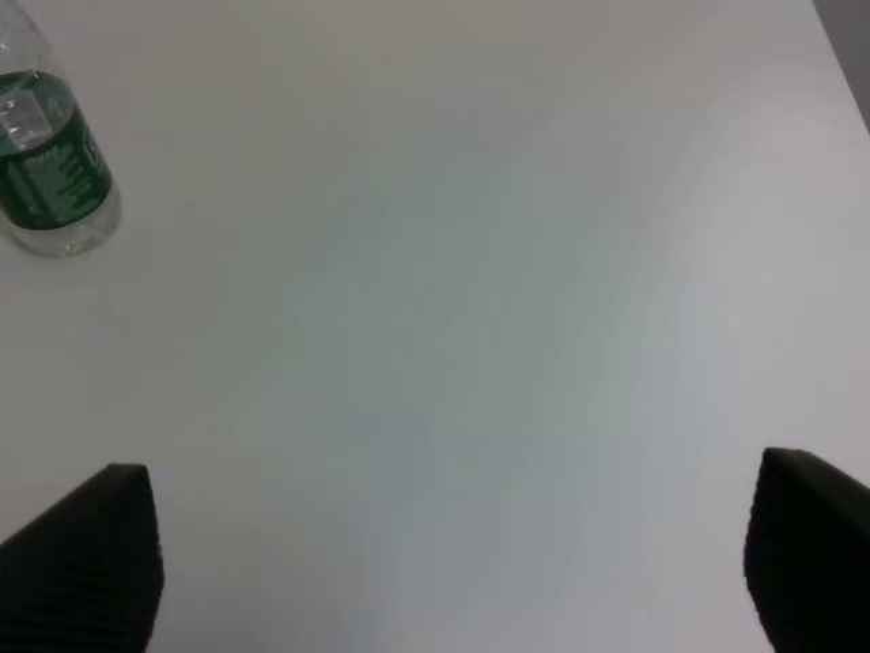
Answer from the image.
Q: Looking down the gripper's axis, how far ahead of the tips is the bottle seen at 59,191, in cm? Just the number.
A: 25.1
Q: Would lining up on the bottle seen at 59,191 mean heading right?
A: no
